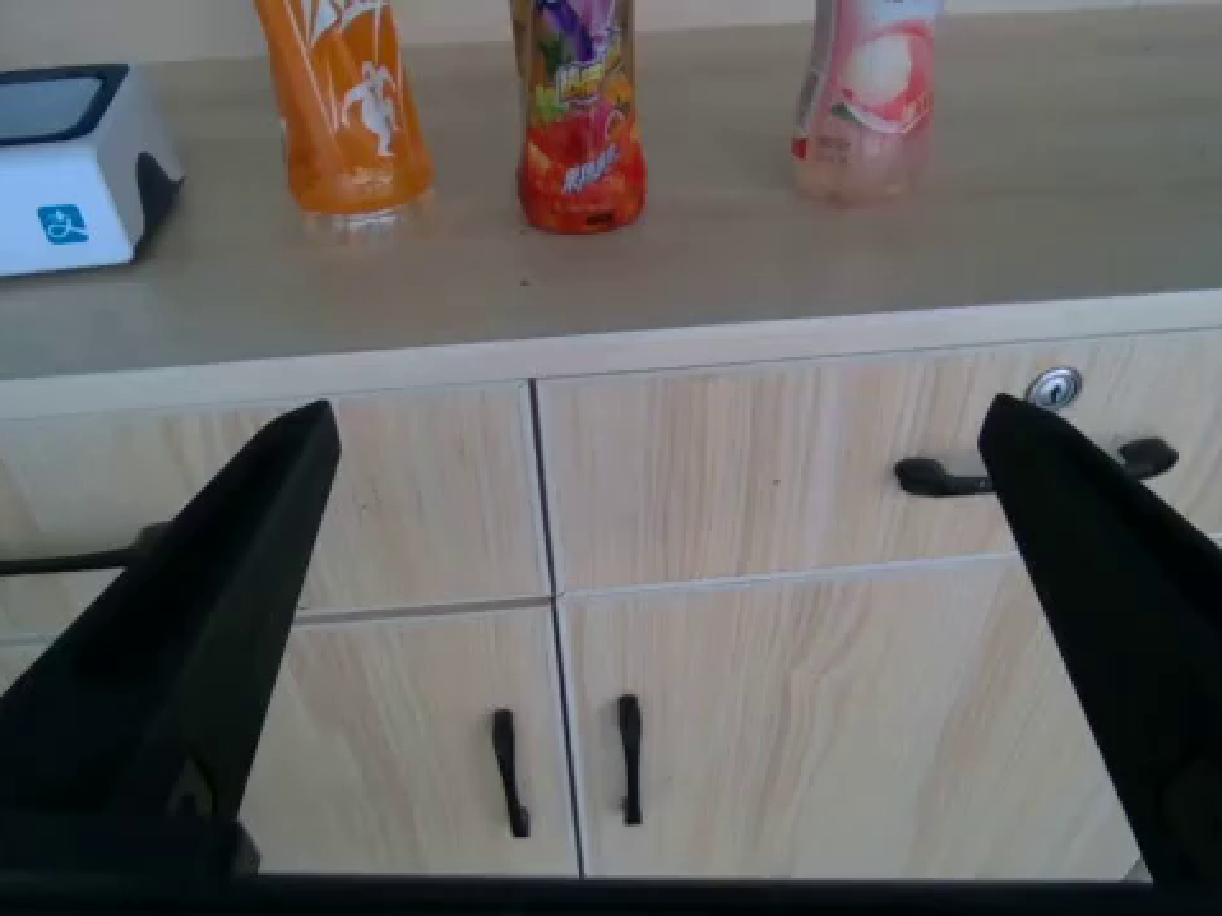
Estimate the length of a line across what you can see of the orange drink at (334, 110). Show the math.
True span ≈ 5.8 cm
Endpoints: (281, 120), (414, 95)
Apparent span = sqrt((414 - 281)^2 + (120 - 95)^2) = 135 px
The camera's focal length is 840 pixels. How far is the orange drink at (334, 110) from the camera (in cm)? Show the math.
Distance = focal length * true span / apparent span = 840 * 5.8 / 135 = 36.1 cm
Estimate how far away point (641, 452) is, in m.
0.368
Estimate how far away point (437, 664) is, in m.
0.452
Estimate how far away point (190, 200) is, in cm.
43.5
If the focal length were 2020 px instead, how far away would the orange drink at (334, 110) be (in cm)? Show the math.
Distance = focal length * true span / apparent span = 2020 * 5.8 / 135 = 86.8 cm
